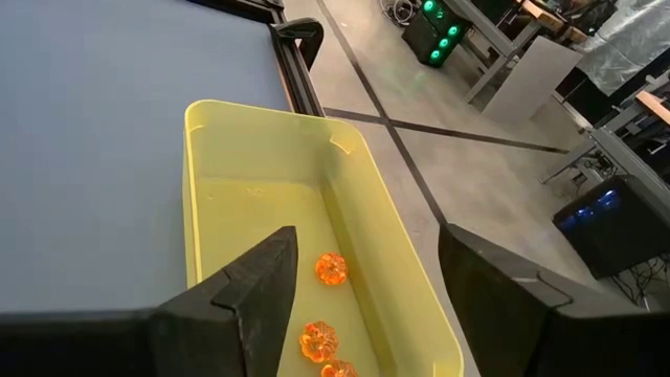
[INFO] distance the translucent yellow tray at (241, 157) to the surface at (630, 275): 2.80 m
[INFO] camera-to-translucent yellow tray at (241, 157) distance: 0.25 m
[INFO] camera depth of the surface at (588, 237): 2.10 m
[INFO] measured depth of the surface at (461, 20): 2.96 m
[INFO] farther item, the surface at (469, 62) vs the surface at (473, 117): The surface at (469, 62)
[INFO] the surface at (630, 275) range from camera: 2.16 m
